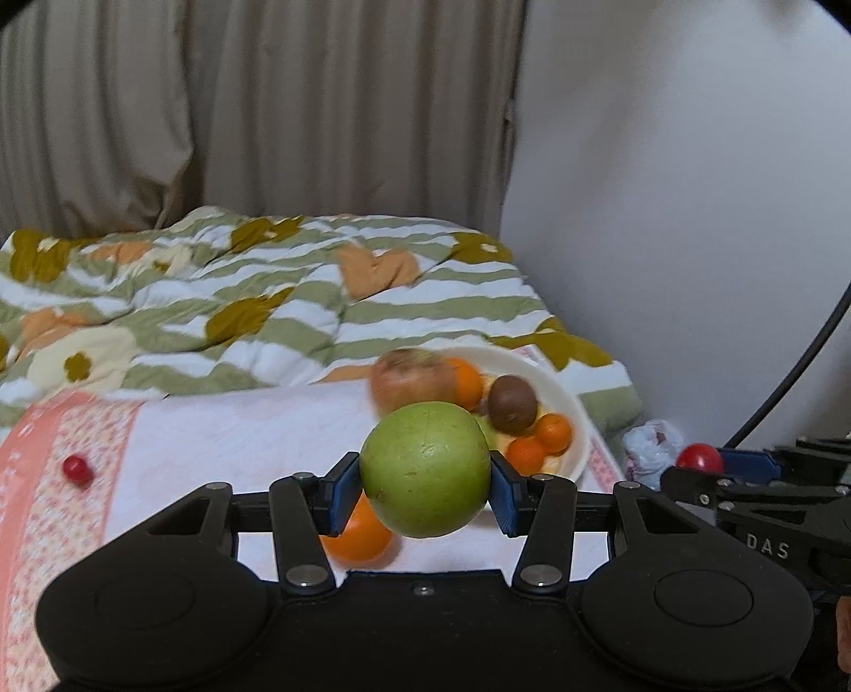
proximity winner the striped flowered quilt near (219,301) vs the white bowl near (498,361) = The white bowl.
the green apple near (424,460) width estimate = 44 mm.
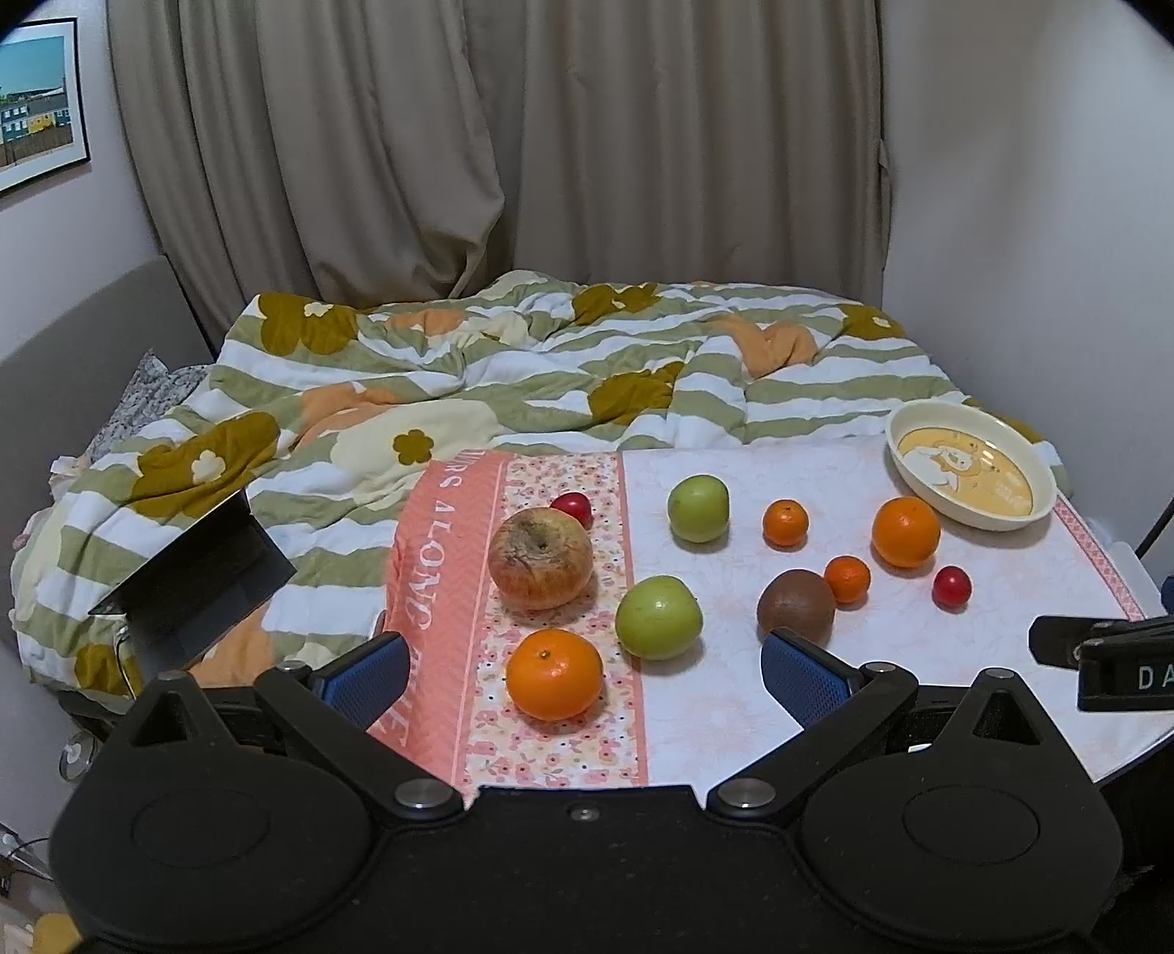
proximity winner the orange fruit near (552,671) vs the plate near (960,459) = The orange fruit.
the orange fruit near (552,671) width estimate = 57 mm.
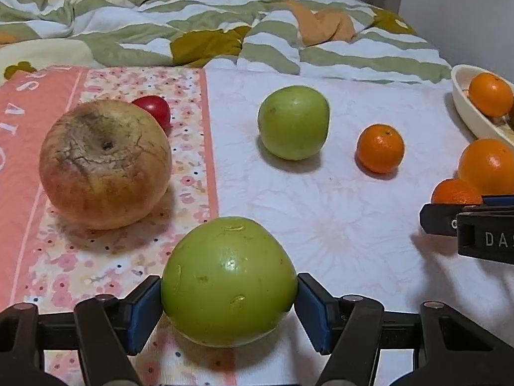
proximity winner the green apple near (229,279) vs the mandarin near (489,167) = The green apple.
